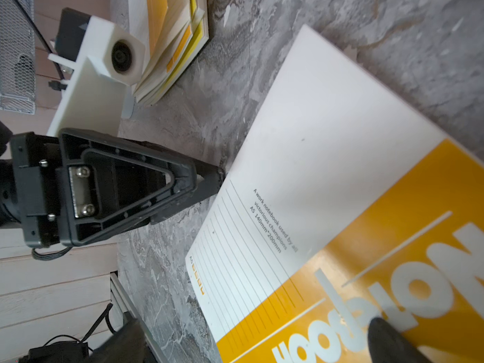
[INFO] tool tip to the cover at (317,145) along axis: 0.05 meters
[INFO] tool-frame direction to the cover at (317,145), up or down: up
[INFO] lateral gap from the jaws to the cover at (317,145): right by 0.03 meters
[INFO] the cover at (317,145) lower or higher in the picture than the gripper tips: higher
